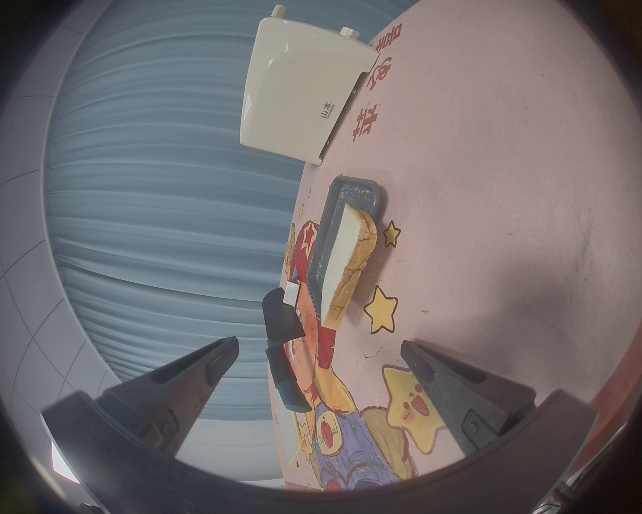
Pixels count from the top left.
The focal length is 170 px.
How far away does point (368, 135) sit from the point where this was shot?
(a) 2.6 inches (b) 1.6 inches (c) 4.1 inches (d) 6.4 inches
(d) 6.4 inches
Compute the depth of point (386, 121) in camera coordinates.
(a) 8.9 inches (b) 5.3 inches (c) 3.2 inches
(b) 5.3 inches
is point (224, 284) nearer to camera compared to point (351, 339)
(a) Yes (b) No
(b) No
